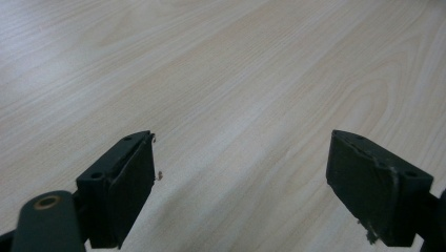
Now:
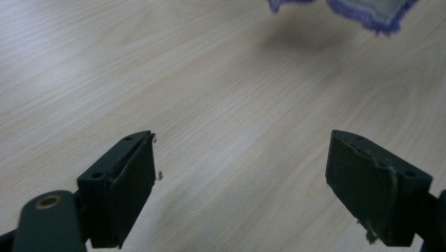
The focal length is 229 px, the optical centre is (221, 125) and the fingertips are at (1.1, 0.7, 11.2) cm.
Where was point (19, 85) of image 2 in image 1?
out of view
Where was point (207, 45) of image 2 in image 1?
[187, 44]
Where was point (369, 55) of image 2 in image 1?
[350, 49]
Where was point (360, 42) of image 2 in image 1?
[341, 36]
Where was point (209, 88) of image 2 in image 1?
[189, 88]
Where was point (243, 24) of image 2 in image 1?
[223, 22]
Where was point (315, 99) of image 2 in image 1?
[294, 95]
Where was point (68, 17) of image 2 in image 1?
[45, 20]
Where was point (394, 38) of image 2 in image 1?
[375, 31]
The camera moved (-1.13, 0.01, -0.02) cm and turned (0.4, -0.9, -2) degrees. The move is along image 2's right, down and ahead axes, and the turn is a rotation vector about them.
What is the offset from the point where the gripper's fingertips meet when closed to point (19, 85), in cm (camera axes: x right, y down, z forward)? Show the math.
In image 1: out of view, so can't triangulate
Depth ~ 14.9 cm
Right of the camera ~ -13.3 cm
Down from the camera ~ -2.6 cm
Offset = (right, down, depth) - fingertips = (-13.3, -2.6, 14.9) - (1.1, 0.7, 11.2) = (-14.4, -3.3, 3.7) cm
If I closed now, would that point be between the fingertips? no
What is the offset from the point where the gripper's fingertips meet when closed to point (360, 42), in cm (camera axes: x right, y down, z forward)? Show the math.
In image 1: (341, 36)
Lens distortion: small
Corrected for the turn = (341, 36) rotated by (-0.4, 0.9, 2) degrees = (348, 41)
Disparity in x = 348 - 360 = -12 px
Pixels from centre = 348 - 221 = 127 px
Depth = (focal length * move right - pixels from centre * move ahead) / disparity = (229 * (-1.13) - 127 * (-0.02)) / (-12) = (-258.77 - (-2.54)) / (-12) = -256.23 / (-12) = 21.4 cm
Right of the camera ~ 13.2 cm
Down from the camera ~ -7.9 cm
Offset = (right, down, depth) - fingertips = (13.2, -7.9, 21.4) - (1.1, 0.7, 11.2) = (12.1, -8.6, 10.2) cm
If I closed now, would that point be between the fingertips? no
